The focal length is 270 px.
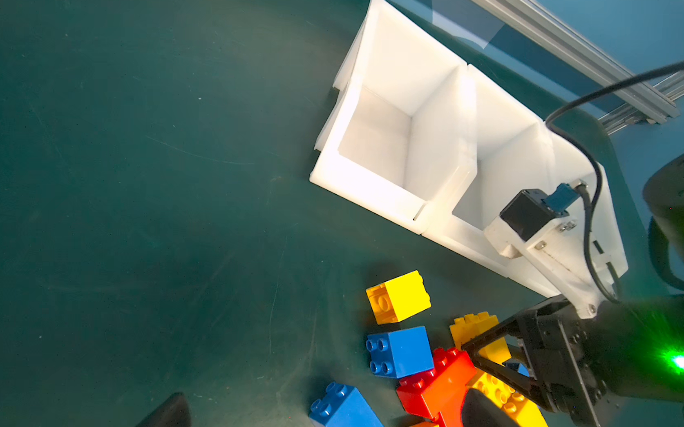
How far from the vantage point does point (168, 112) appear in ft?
0.72

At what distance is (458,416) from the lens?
0.742 feet

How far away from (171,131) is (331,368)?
217mm

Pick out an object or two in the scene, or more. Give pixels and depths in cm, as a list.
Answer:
- tray (371,194): 25.3 cm

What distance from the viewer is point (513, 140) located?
1.193 feet

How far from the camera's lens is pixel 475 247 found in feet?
0.94

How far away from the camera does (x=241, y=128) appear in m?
0.24

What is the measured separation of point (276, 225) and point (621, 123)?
854 mm

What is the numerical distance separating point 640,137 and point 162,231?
0.92 m

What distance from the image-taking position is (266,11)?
0.31 m

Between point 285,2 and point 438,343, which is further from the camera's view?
point 285,2

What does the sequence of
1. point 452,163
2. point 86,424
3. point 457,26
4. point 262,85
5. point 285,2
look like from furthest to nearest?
point 457,26 > point 285,2 > point 262,85 > point 452,163 > point 86,424

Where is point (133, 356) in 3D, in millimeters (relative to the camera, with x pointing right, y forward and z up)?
(-128, 156, -82)

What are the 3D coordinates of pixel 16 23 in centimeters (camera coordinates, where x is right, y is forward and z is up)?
(-23.7, 19.3, 12.9)

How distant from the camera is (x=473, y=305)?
0.29 meters

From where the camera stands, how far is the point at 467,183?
249 mm

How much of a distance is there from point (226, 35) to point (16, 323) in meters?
0.27

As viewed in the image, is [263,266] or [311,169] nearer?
[263,266]
